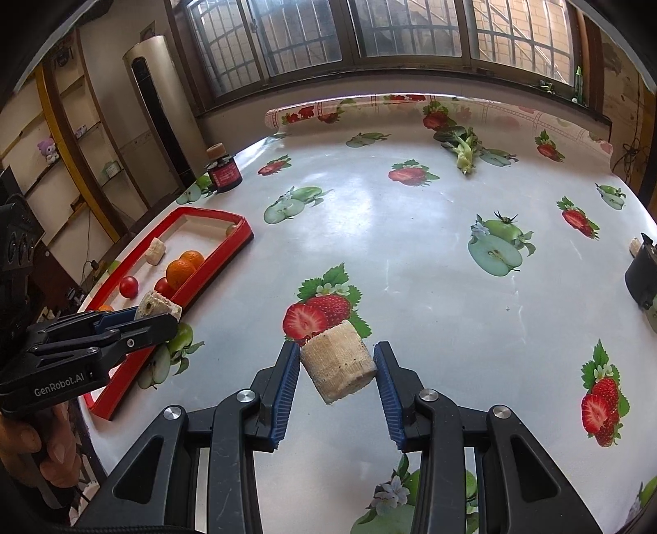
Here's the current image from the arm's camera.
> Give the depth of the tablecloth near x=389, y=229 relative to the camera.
26.2cm
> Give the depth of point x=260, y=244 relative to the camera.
29.2cm
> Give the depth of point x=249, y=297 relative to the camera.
23.9cm
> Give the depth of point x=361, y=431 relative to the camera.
14.5cm
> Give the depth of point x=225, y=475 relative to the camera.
4.4cm
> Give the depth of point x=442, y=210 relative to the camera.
27.0cm
